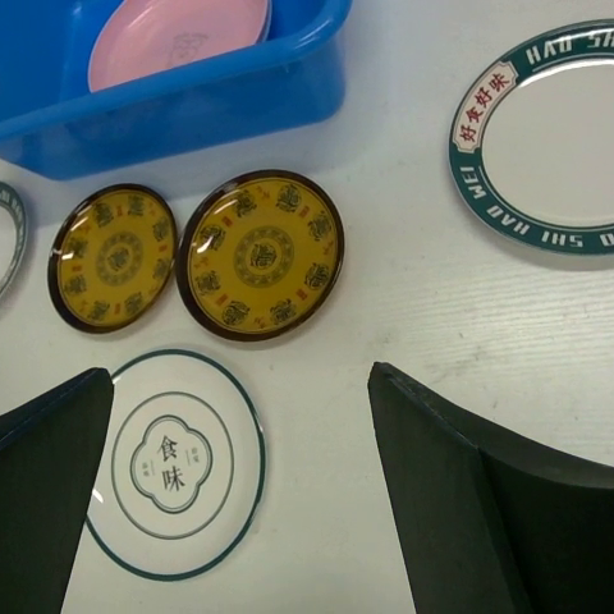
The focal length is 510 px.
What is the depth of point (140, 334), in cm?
46.4
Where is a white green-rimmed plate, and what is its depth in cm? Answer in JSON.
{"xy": [557, 134], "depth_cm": 36.7}
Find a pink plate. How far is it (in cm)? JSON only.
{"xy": [150, 37], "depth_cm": 51.9}
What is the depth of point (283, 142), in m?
0.456
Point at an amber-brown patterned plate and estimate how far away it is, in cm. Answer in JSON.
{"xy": [264, 242], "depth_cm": 43.4}
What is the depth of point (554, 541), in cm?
5.7
